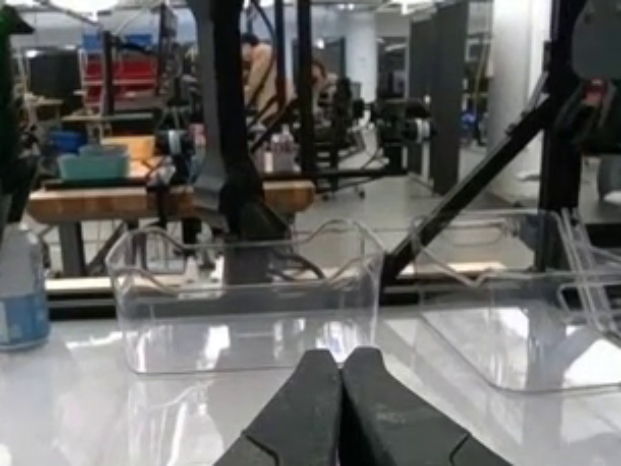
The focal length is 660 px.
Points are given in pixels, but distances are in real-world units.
How distant is point (x=420, y=365) from point (x=422, y=74)? A rough figure will do. Say it as you would aloud.
Answer:
four hundred three centimetres
How distant is point (x=448, y=114) from point (x=406, y=316)? A rough figure will do. Say it as you would aloud.
Answer:
three hundred sixty centimetres
How distant is point (x=463, y=239) from point (x=117, y=401)? A rough figure will do. Say it as you would aloud.
Answer:
forty-five centimetres
